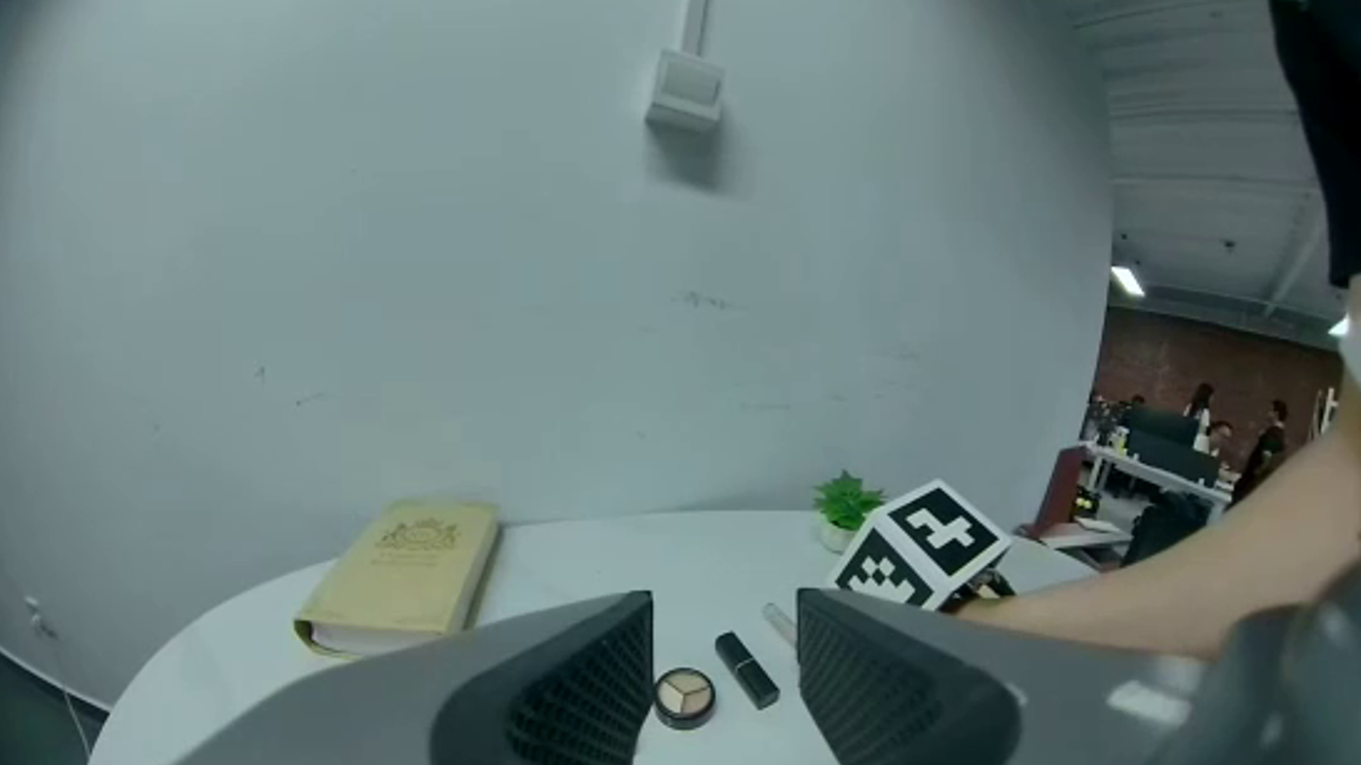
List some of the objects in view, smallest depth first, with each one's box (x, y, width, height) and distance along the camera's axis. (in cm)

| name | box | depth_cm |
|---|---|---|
| black and white marker cube | [830, 481, 180, 130] | 19.0 |
| round makeup compact | [653, 668, 62, 62] | 25.5 |
| black lipstick tube | [715, 633, 65, 77] | 28.0 |
| green potted plant | [815, 471, 70, 82] | 48.7 |

